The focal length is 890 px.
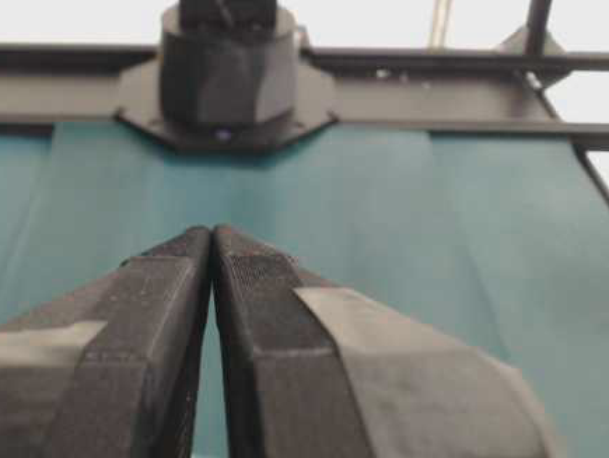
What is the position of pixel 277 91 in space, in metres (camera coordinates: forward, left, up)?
(0.770, 0.023, 0.119)

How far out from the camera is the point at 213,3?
72.6cm

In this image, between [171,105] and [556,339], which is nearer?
[556,339]

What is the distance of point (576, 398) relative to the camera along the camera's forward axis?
0.526 meters

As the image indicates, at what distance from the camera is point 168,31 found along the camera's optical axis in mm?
741

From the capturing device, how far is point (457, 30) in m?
1.179

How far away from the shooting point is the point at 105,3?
112.0 cm

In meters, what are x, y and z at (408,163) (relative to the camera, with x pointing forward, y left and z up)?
(0.744, -0.085, 0.054)

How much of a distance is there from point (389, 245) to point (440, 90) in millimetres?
276

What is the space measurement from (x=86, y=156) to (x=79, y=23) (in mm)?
477

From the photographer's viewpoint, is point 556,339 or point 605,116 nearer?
point 556,339

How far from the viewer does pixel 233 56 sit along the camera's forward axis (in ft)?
2.386

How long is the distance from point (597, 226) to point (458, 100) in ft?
0.718

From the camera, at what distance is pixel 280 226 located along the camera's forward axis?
2.146 feet

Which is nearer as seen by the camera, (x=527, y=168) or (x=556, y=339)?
(x=556, y=339)

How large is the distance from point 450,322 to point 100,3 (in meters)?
0.738

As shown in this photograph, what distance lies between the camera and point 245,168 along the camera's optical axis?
72.1 cm

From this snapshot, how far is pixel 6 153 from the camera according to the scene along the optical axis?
723 millimetres

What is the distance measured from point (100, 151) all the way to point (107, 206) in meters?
0.087

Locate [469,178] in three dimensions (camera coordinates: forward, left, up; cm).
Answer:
(73.2, -13.3, 4.1)

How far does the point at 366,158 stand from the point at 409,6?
488 mm
